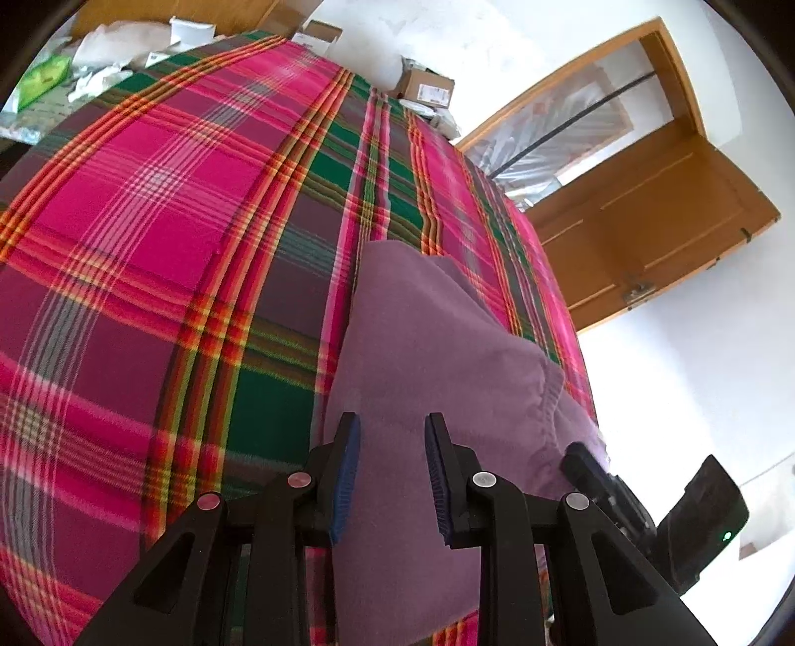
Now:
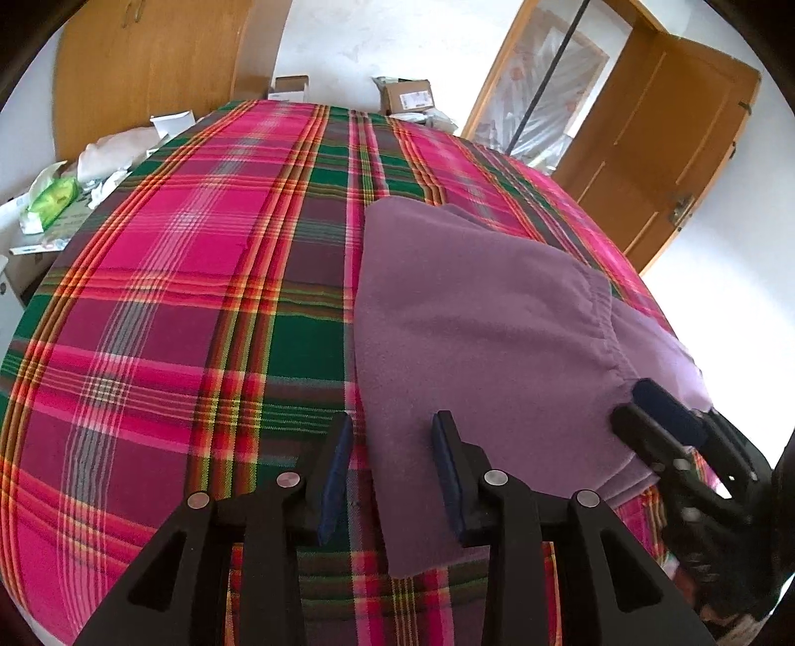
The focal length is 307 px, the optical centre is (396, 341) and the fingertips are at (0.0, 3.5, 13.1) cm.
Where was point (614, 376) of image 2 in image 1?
[546, 471]
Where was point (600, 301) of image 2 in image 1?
[549, 397]
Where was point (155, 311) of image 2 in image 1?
[93, 323]
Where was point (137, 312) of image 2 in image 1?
[71, 318]
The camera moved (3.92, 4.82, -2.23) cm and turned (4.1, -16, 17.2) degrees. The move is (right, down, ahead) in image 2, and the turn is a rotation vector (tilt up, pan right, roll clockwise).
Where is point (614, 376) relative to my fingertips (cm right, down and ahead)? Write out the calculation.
In image 1: (546, 471)
Lens distortion: significant, but it mostly cancels in the depth
Corrected for the turn = (546, 471) rotated by (-4.1, 16, -17.2) degrees = (728, 452)
Disparity in x = 728 - 614 = 114 px
Pixels from centre = 728 - 396 = 332 px
Depth = (focal length * move right - pixels from centre * move ahead) / disparity = (307 * 3.92 - 332 * (-2.23)) / 114 = (1203.44 - (-740.36)) / 114 = 1943.8 / 114 = 17.1 cm
Right of the camera: about 15.1 cm
Down from the camera: about 2.4 cm
Offset = (right, down, depth) - fingertips = (15.1, 2.4, 17.1) - (0.0, 3.5, 13.1) = (15.1, -1.1, 4.0) cm
Between the fingers? no
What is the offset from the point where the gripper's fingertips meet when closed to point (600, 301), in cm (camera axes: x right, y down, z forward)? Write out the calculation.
In image 1: (549, 397)
Lens distortion: too large to triangulate
Depth by eye: about 20.2 cm
Right of the camera: about 16.2 cm
Down from the camera: about -3.1 cm
Offset = (right, down, depth) - fingertips = (16.2, -3.1, 20.2) - (0.0, 3.5, 13.1) = (16.2, -6.6, 7.1) cm
Between the fingers? no
